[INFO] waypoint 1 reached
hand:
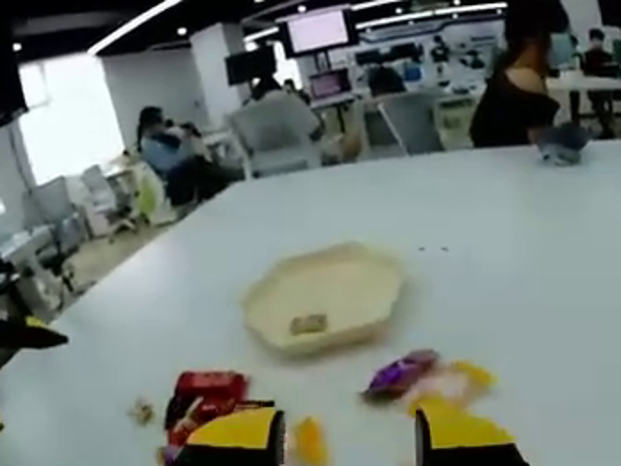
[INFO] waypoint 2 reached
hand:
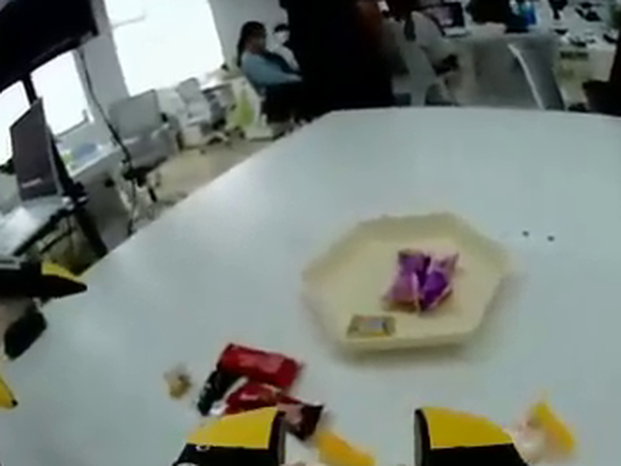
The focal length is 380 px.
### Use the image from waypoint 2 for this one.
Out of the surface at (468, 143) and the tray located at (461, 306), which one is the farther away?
the surface at (468, 143)

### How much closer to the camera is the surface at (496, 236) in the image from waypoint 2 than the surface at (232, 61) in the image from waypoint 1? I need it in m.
3.38 m

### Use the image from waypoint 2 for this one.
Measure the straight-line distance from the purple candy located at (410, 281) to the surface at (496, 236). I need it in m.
0.14 m

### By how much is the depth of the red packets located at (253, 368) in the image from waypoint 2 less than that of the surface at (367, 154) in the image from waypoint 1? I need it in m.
1.59 m

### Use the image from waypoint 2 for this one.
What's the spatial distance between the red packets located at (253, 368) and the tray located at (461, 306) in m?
0.20 m

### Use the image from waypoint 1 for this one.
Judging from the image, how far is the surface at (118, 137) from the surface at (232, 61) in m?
2.45 m

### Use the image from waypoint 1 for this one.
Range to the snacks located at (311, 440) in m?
0.27 m

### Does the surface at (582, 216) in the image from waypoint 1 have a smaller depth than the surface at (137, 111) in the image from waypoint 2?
yes

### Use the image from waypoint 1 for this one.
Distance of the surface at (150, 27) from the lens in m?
4.92 m

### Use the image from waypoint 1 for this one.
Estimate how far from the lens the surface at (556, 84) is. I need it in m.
2.22 m

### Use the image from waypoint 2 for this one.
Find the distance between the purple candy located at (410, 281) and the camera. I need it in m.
0.37 m

